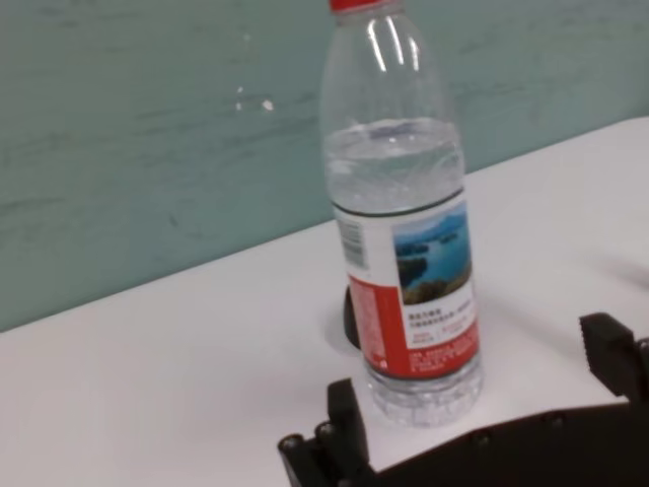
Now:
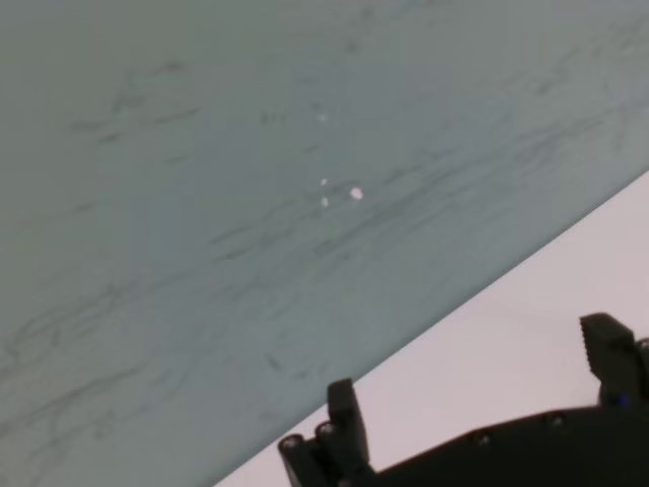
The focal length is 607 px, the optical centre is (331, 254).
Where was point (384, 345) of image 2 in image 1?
[274, 230]
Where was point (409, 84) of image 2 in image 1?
[330, 24]
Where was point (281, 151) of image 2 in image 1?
[205, 59]
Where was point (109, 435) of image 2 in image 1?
[39, 238]
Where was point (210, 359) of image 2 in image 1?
[124, 205]
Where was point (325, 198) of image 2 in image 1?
[239, 103]
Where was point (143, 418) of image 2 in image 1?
[67, 233]
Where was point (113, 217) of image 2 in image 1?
[61, 83]
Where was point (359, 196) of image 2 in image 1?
[270, 108]
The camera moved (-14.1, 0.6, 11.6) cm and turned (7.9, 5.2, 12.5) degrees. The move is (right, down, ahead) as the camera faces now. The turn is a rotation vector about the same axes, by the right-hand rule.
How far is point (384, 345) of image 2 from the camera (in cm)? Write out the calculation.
Match in image 1: (274, 230)
Lens distortion: small
Corrected for the turn = (274, 230) rotated by (-7.9, -5.2, -12.5) degrees = (223, 333)
Parallax in x = 223 - 384 = -161 px
Pixels from centre = 223 - 331 = -108 px
Depth = (focal length * move right - pixels from centre * move ahead) / parallax = (607 * (-14.1) - (-108) * 11.6) / (-161) = (-8558.7 - (-1252.8)) / (-161) = -7305.9 / (-161) = 45.4 cm
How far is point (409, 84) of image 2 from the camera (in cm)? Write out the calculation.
Match in image 1: (330, 24)
Lens distortion: small
Corrected for the turn = (330, 24) rotated by (-7.9, -5.2, -12.5) degrees = (237, 125)
Parallax in x = 237 - 409 = -172 px
Pixels from centre = 237 - 331 = -94 px
Depth = (focal length * move right - pixels from centre * move ahead) / parallax = (607 * (-14.1) - (-94) * 11.6) / (-172) = (-8558.7 - (-1090.4)) / (-172) = -7468.3 / (-172) = 43.4 cm
